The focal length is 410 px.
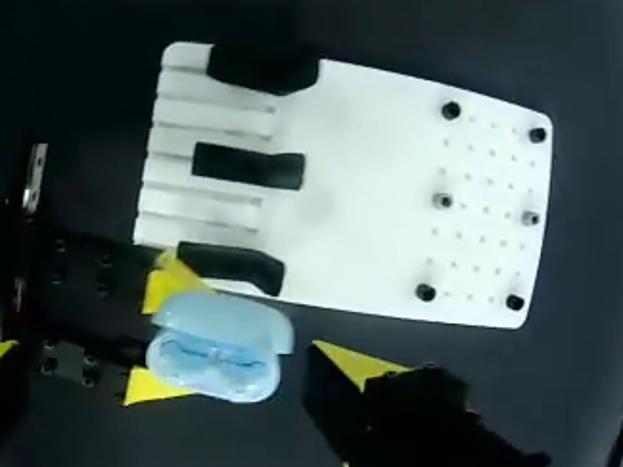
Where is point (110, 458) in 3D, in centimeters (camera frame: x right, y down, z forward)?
(-14.7, 18.9, 26.4)

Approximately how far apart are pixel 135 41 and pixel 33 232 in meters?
0.174

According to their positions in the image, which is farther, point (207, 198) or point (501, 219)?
point (501, 219)

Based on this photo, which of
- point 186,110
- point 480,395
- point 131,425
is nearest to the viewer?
point 186,110

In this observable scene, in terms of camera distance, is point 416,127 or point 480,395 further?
point 480,395

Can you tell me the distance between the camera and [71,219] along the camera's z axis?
246 mm

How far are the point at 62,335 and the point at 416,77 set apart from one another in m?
0.264

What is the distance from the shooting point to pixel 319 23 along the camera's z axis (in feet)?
0.831

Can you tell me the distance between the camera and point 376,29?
258mm

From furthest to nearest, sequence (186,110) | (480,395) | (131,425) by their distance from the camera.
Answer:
(480,395), (131,425), (186,110)

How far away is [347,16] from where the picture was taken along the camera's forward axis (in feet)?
0.836

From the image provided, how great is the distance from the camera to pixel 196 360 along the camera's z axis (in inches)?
5.41

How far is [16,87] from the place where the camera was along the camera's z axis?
0.757ft

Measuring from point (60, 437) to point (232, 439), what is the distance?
0.146 meters

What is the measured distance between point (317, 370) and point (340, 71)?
20.4 cm

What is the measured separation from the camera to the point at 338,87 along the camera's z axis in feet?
0.829

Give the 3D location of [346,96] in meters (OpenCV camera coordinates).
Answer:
(0.026, -0.087, 0.254)

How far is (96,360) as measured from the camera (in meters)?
0.145

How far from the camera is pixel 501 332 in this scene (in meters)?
0.286

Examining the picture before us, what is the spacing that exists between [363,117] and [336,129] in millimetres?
20

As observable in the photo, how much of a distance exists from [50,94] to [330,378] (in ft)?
0.890

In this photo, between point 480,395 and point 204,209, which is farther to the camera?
point 480,395

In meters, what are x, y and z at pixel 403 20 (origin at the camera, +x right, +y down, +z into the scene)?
(0.076, -0.147, 0.259)
